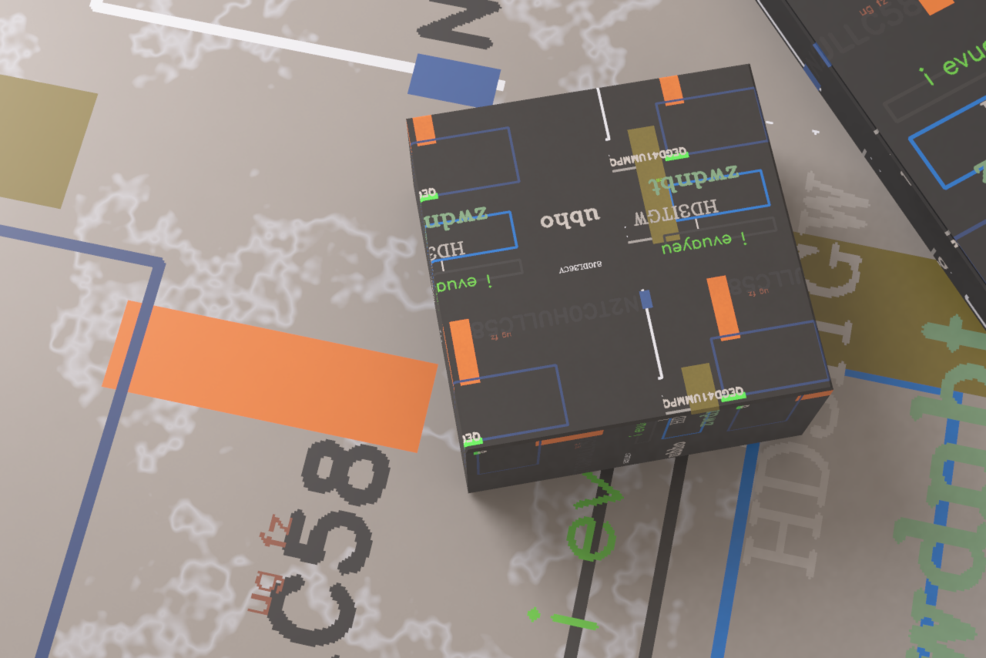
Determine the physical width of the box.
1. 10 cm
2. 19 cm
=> 1
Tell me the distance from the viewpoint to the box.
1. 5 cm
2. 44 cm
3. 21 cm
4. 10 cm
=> 2
